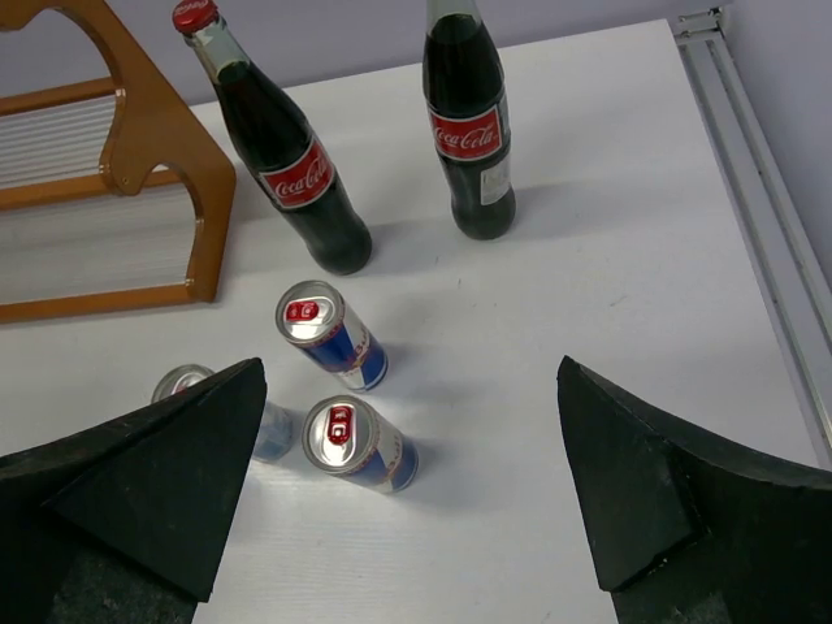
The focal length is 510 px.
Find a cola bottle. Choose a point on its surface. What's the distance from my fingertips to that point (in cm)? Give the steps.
Where the fingertips would meet: at (407, 372), depth ≈ 14.9 cm
Cola bottle: at (276, 142), depth ≈ 37.1 cm
Ahead = object depth − fingertip depth = 37.1 − 14.9 = 22.2 cm
Right of the fingertips ≈ -10.4 cm
Down from the fingertips ≈ -14.0 cm
Total distance = √(ahead² + right² + down²) = √(22.2² + (-10.4)² + (-14.0)²) = 28.2 cm
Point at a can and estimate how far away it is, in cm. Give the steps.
Position in the image: (316, 319)
Edge pixels: (314, 360), (353, 311)
Apparent size = √((353 − 314)² + (360 − 311)²) = 63 px
Actual size ≈ 4.8 cm
Distance = focal length × actual size ÷ apparent size = 510 × 4.8 ÷ 63 = 38.9 cm
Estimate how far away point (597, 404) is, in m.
0.11
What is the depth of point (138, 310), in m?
0.57
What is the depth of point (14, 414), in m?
0.55
